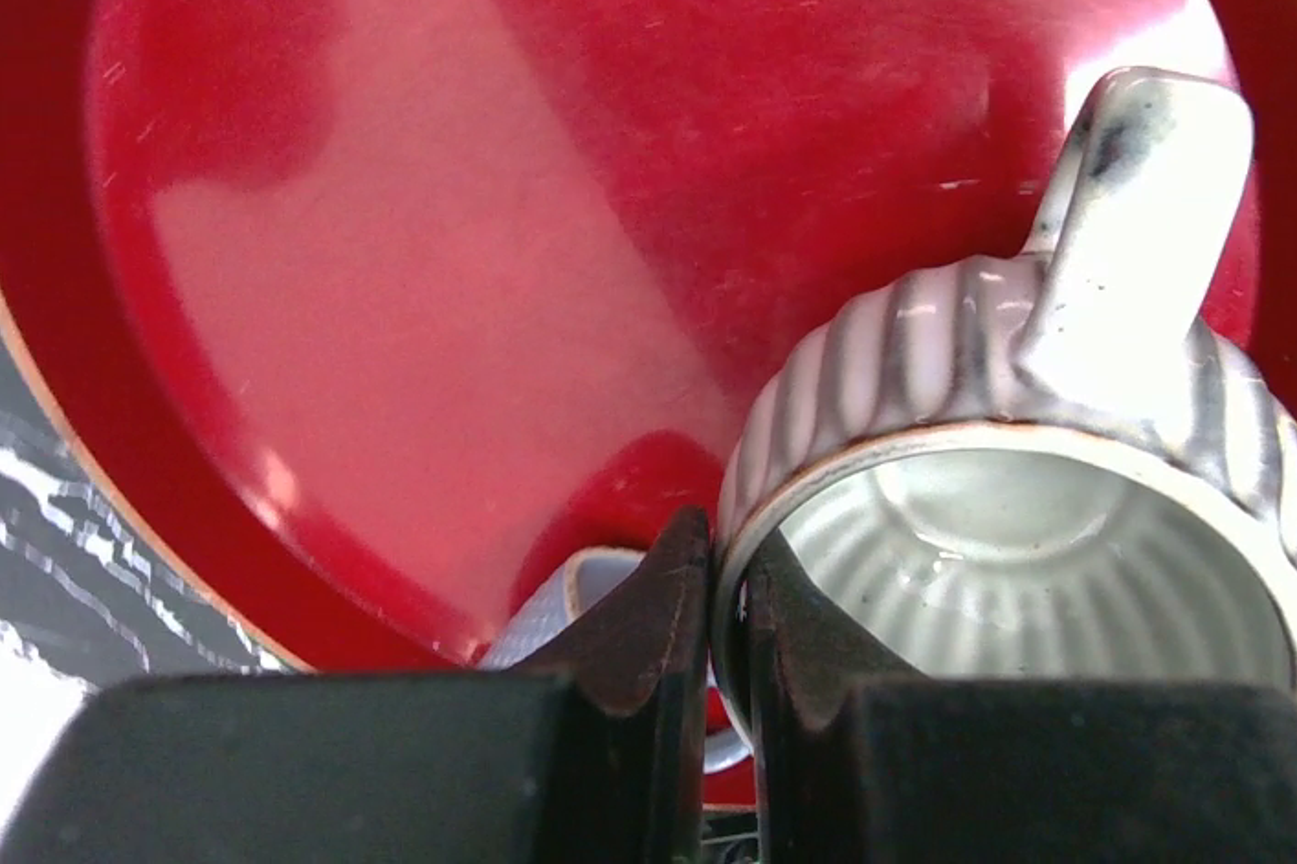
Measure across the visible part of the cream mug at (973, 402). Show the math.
Real span ~ 7.2 cm
Opposite edges: (752, 408), (1271, 395)
Span in pixels = sqrt((1271 - 752)**2 + (408 - 395)**2) = 519 px
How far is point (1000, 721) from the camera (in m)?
0.03
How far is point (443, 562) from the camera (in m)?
0.25
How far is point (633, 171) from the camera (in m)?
0.17
